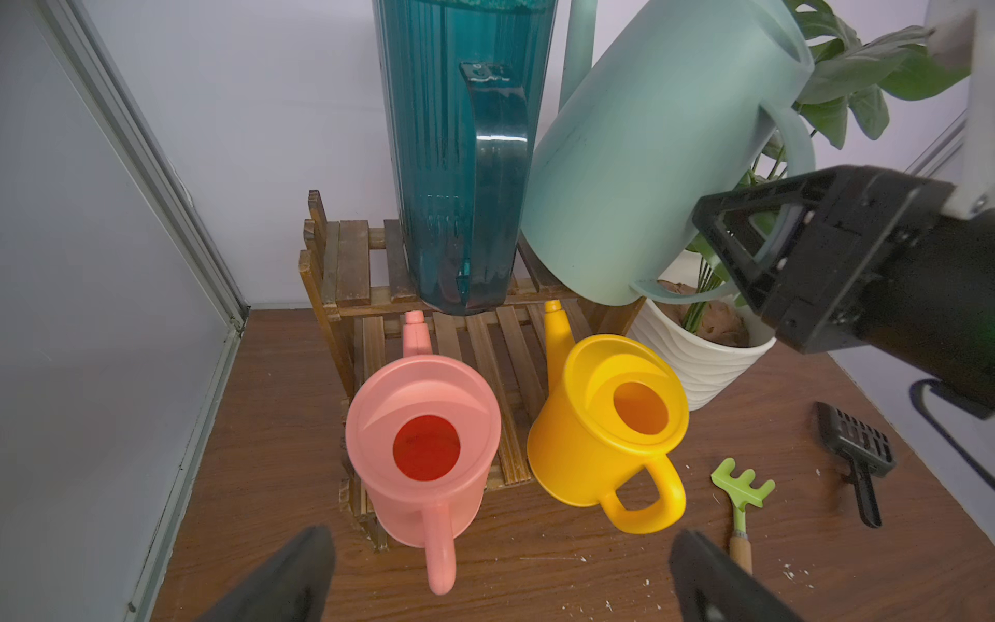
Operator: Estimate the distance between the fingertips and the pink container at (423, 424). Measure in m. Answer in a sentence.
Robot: The gap between the jaw tips and the pink container is about 0.142 m.
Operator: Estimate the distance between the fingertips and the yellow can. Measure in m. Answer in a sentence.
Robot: The gap between the jaw tips and the yellow can is about 0.163 m.
